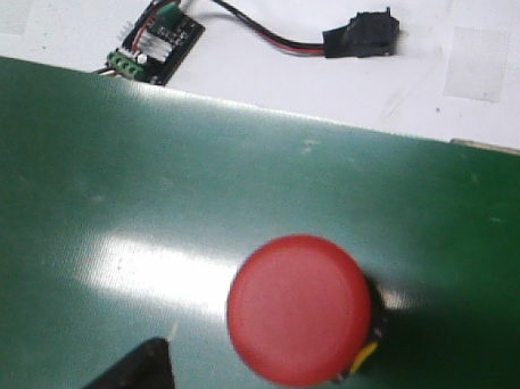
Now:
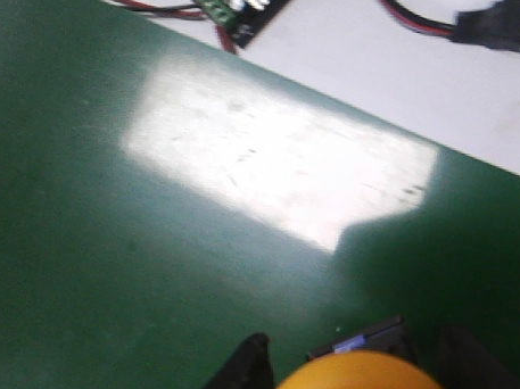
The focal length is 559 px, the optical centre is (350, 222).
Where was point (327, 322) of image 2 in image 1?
hidden
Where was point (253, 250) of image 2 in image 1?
[170, 235]
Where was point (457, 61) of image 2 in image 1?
[335, 72]
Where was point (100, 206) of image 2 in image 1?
[36, 225]
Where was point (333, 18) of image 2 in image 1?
[227, 58]
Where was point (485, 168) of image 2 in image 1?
[347, 130]
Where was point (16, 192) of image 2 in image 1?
out of view
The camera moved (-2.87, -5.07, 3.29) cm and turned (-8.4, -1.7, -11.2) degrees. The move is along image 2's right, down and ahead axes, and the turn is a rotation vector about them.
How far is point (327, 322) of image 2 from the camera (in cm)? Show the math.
Same point in image 1: hidden, so can't triangulate
Depth by eye ≈ 18.9 cm
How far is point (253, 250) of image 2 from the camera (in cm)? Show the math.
Same point in image 1: (170, 235)
Lens distortion: small
With the camera's turn undone = (170, 235) rotated by (8.4, 1.7, 11.2) degrees = (195, 120)
Parallax in y = 120 − 250 = -130 px
Pixels from centre = 120 − 222 = -102 px
Depth = (focal length × move down − pixels from centre × move ahead) / parallax = (559 × (-5.07) − (-102) × 3.29) / (-130) = (-2834.13 − (-335.58)) / (-130) = -2498.55 / (-130) = 19.2 cm
